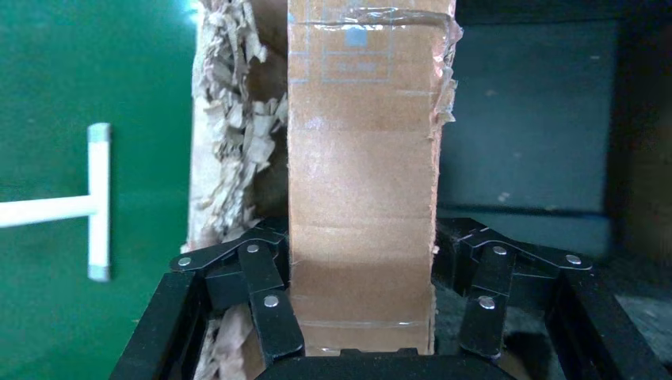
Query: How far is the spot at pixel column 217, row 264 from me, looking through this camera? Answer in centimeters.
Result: 11.7
